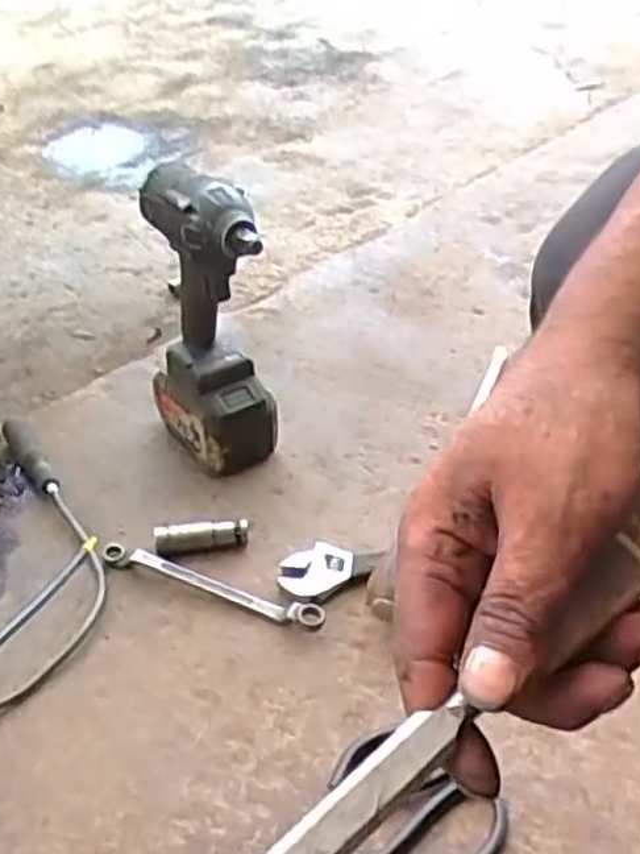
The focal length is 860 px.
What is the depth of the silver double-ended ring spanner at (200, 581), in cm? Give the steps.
Opposite edges: (102, 551), (323, 622)
True size across the view ≈ 18.2 cm
Apparent size = √((323 - 102)² + (622 - 551)²) = 232 px
Distance from the camera = focal length × true size / apparent size = 860 × 18.2 / 232 = 67.5 cm
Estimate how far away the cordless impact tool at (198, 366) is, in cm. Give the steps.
Opposite edges: (191, 167), (220, 477)
True size across the view ≈ 26.9 cm
Apparent size = √((220 - 191)² + (477 - 167)²) = 311 px
Distance from the camera = focal length × true size / apparent size = 860 × 26.9 / 311 = 74.4 cm
